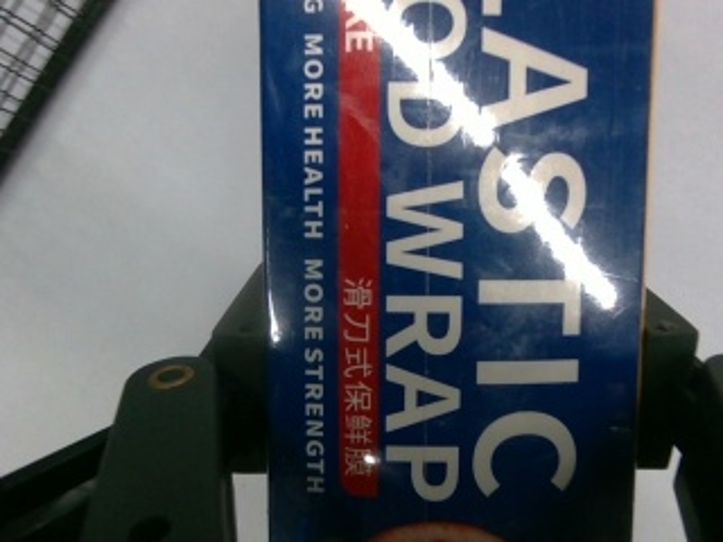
1. Depth estimate for the box seen at column 459, row 260, please. Tell me briefly.
Around 64 millimetres.
2. Which is the far one, point column 306, row 285 or point column 35, row 281? Tell me briefly.
Farther: point column 35, row 281
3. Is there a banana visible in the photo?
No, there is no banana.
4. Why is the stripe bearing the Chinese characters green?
The stripe is red, not green.
5. Determine the distance from point column 238, row 114 to the box seen at column 459, row 260. Tell me briefly.
That's roughly 152 millimetres.
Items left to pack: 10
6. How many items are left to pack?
There are 10 items left to pack.
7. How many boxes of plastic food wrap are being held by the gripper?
There is one box of plastic food wrap.
